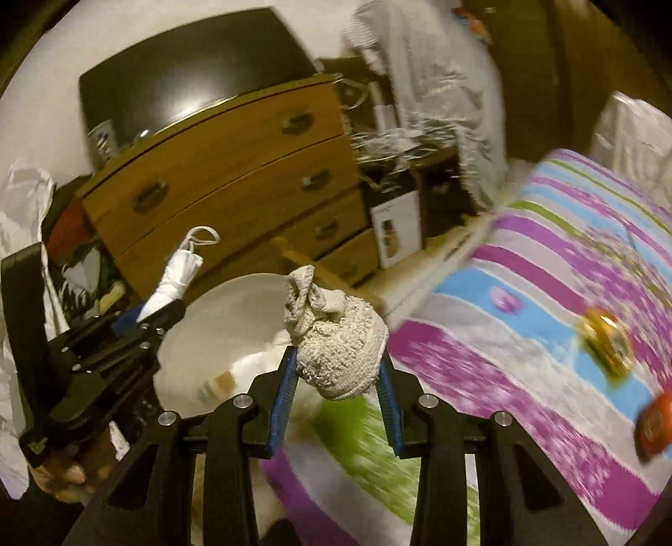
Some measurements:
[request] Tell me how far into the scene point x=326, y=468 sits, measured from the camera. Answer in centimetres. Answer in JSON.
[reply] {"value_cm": 18.7}
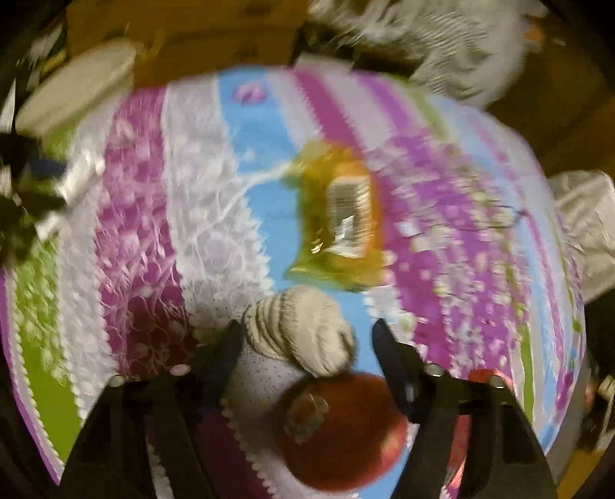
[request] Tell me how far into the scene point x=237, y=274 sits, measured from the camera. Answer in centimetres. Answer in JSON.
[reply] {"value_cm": 15.8}
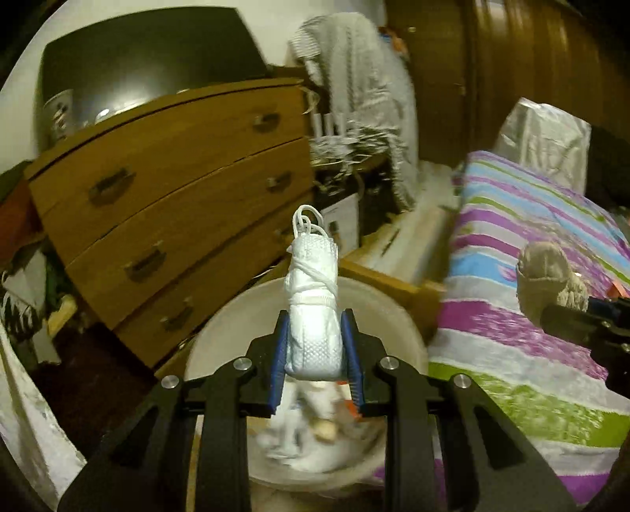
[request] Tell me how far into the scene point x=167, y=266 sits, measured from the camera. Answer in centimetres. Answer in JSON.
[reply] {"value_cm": 47.2}
